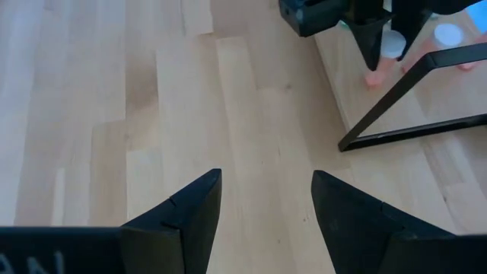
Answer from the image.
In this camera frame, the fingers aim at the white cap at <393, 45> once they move up.
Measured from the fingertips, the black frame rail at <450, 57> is 13.4 centimetres away.
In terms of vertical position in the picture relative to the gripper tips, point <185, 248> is further down.
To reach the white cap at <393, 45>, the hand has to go right.
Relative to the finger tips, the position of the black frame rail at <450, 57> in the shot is higher.
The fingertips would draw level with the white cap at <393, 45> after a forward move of 14.7 centimetres.
